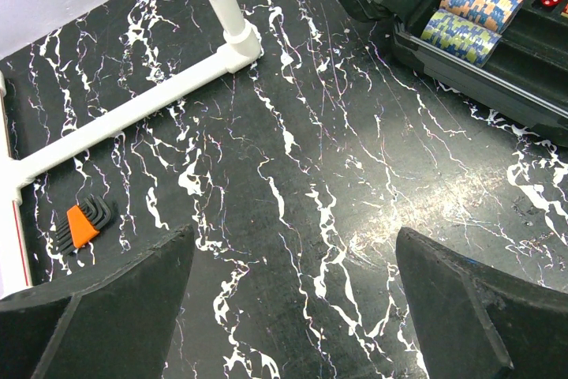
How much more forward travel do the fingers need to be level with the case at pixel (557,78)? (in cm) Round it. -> 21
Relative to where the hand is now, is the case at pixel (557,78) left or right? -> right
